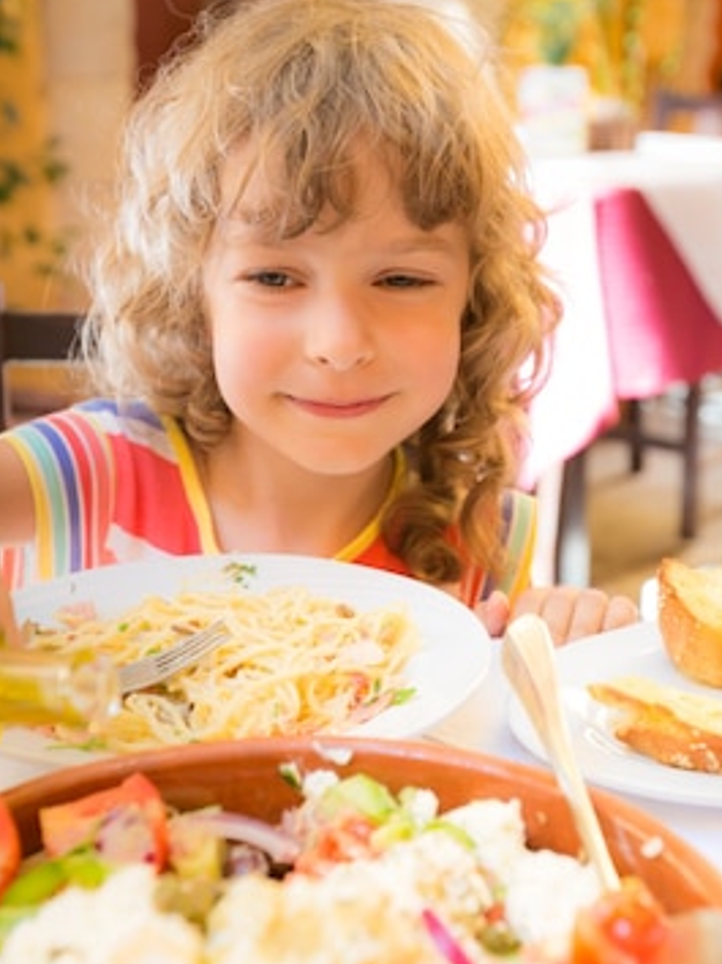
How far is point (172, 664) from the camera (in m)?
0.932
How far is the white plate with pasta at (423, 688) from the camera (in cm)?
98.2
